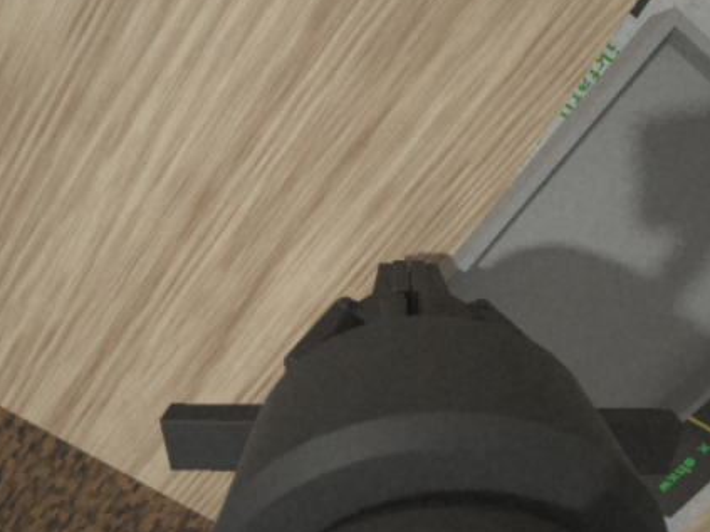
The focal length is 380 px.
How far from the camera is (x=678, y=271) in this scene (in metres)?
0.16

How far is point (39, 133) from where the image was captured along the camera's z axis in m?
0.17

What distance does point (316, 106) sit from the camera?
0.16 m

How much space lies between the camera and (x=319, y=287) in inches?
7.49

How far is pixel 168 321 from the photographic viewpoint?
8.11 inches

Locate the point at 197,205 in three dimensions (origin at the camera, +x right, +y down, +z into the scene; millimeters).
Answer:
(-70, -29, 180)

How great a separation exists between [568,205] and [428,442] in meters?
0.14

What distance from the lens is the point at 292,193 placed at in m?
0.17

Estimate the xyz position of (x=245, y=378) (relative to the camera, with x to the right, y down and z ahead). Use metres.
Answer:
(-0.055, 0.057, 0.216)

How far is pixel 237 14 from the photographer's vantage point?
14.5 centimetres

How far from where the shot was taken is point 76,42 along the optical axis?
15.6cm

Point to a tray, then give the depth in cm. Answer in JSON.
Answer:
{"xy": [670, 227], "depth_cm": 15.6}
